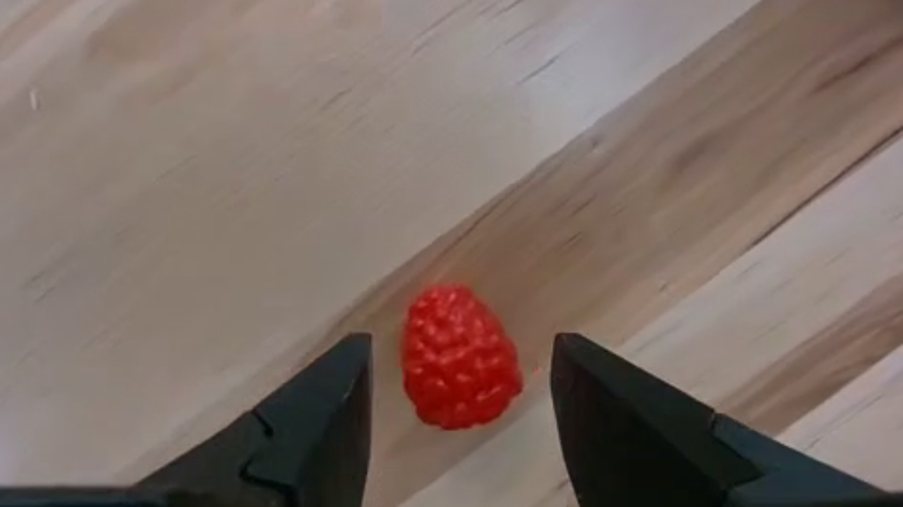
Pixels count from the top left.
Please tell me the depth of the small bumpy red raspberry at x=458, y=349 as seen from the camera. 4.6 inches
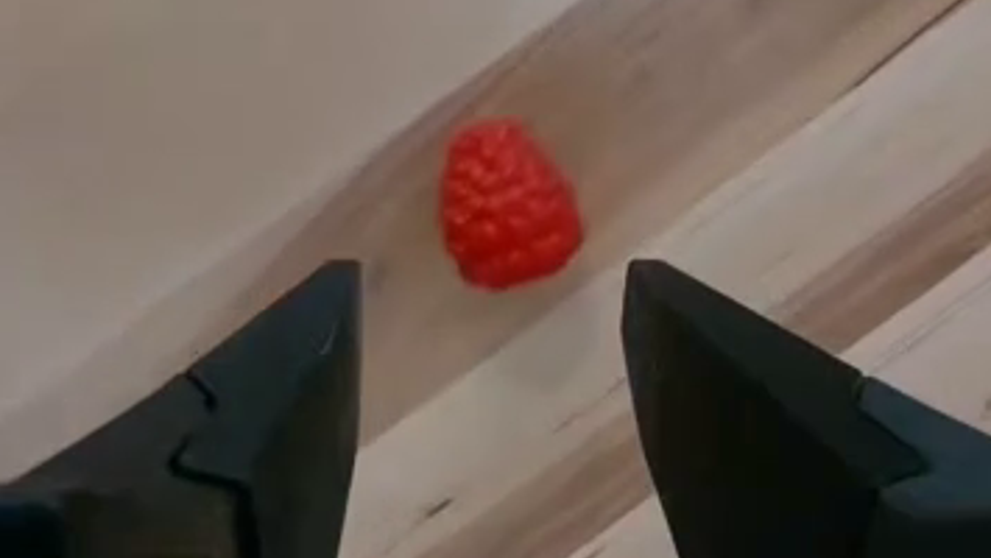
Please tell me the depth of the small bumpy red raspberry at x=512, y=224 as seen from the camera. 5.7 inches
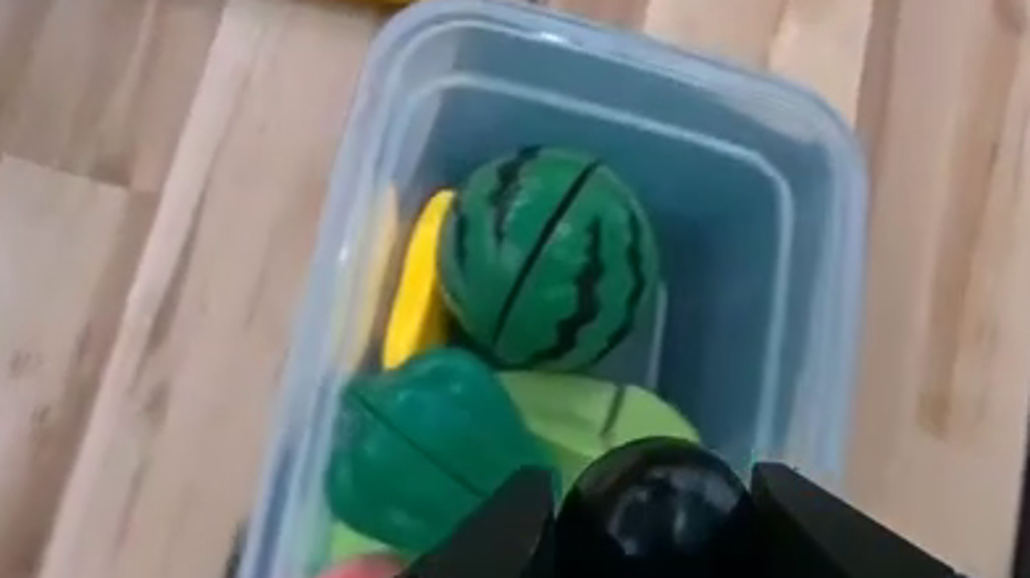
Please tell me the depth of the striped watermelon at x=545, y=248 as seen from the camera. 8.4 inches
